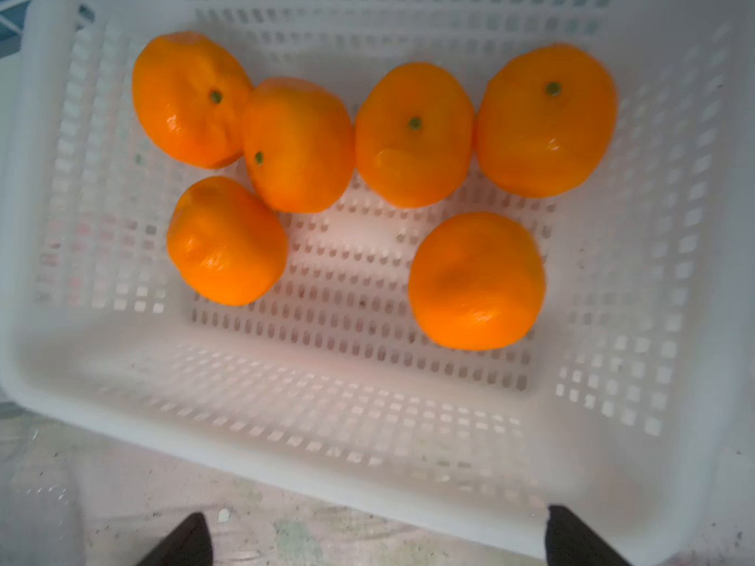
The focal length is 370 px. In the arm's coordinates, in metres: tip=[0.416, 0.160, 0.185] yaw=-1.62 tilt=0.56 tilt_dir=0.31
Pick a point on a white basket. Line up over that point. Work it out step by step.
White basket: pixel (303, 391)
Going straight down, the gripper lands at: (415, 414)
Gap right in the picture ~ -0.072 m
Gap up in the picture ~ 0.010 m
Picture right, in the arm's axes = (cos(yaw), sin(yaw)) = (cos(-1.62), sin(-1.62)) = (-0.049, -0.999)
Picture up, in the arm's axes = (-sin(yaw), cos(yaw)) = (0.999, -0.049)
Move = gap right * picture right + gap up * picture up = -0.072 * (-0.049, -0.999) + 0.010 * (0.999, -0.049) = (0.014, 0.071) m
New position = tip + move = (0.416, 0.160) + (0.014, 0.071) = (0.430, 0.231) m
Distance to move = sqrt(0.014**2 + 0.071**2) = 0.072 m
Lined up before moving (within 0.02 m)? 0.072 >= 0.02, so no
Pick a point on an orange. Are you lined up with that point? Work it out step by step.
Orange: pixel (551, 100)
Going straight down, the gripper lands at: (415, 414)
Gap right in the picture ~ 0.070 m
Gap up in the picture ~ 0.156 m
Picture right, in the arm's axes = (cos(yaw), sin(yaw)) = (cos(-1.62), sin(-1.62)) = (-0.049, -0.999)
Picture up, in the arm's axes = (-sin(yaw), cos(yaw)) = (0.999, -0.049)
Move = gap right * picture right + gap up * picture up = 0.070 * (-0.049, -0.999) + 0.156 * (0.999, -0.049) = (0.152, -0.078) m
New position = tip + move = (0.416, 0.160) + (0.152, -0.078) = (0.568, 0.082) m
Distance to move = sqrt(0.152**2 + (-0.078)**2) = 0.171 m
Lined up (within 0.02 m)? 0.171 >= 0.02, so no
